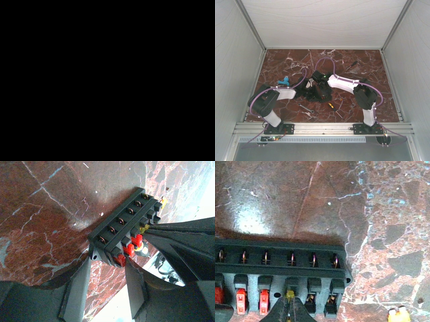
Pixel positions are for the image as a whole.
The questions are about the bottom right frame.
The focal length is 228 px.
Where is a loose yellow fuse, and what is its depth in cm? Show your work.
Position in the image: (399, 317)
Edge pixels: (388, 319), (408, 313)
Apparent size = sqrt((408 - 388)^2 + (319 - 313)^2) = 21 px
True size ≈ 1.8 cm
Distance = focal length * true size / apparent size = 228 * 1.8 / 21 = 19.5 cm
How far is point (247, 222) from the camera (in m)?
0.150
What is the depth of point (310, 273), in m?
0.147
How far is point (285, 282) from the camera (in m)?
0.146
